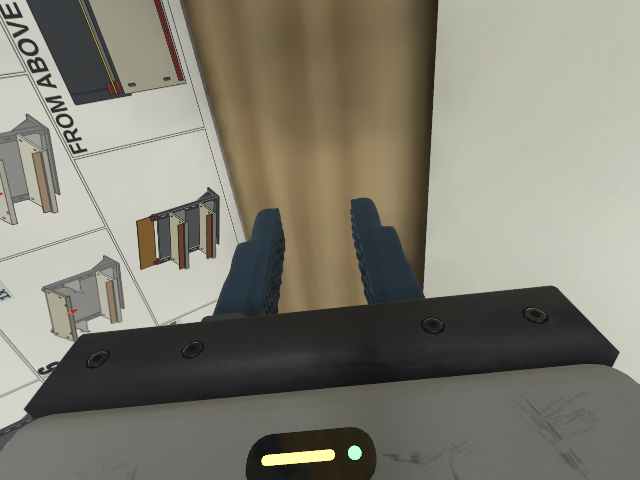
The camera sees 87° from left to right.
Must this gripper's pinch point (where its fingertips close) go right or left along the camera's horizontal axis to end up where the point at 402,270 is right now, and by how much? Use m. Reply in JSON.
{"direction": "right", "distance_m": 0.027}

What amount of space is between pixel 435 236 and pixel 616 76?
0.308 feet

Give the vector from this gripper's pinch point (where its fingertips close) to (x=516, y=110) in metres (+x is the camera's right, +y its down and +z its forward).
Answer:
(0.080, -0.043, -0.028)

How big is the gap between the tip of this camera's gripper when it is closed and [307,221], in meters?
0.104

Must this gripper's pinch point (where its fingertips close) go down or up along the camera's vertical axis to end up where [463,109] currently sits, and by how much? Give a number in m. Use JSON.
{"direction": "up", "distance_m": 0.047}

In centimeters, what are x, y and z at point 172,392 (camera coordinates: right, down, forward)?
(-2.8, 2.8, 6.3)

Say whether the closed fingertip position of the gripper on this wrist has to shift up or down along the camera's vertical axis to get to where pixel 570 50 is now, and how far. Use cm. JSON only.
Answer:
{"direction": "up", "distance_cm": 5.8}

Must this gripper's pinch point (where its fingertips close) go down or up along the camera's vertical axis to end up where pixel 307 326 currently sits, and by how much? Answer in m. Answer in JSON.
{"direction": "down", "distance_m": 0.028}

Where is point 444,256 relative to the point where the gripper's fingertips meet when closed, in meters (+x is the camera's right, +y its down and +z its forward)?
(0.070, 0.018, 0.022)

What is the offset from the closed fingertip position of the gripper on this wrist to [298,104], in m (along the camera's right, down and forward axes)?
(-0.012, -0.078, 0.055)

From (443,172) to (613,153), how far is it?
6.2cm

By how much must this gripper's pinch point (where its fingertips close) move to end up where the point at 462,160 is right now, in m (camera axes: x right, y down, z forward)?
(0.067, -0.028, -0.008)

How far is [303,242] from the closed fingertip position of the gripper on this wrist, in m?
0.119

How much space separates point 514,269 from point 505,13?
0.112 meters

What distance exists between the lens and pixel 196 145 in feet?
0.836

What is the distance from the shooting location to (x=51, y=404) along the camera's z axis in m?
0.064

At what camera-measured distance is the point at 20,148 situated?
0.204m

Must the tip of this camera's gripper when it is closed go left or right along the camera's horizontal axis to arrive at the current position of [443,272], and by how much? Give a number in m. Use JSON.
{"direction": "right", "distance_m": 0.071}

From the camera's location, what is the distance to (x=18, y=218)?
0.710 ft

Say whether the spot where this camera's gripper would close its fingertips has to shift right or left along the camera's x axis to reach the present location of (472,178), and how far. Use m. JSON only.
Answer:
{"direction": "right", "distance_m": 0.072}
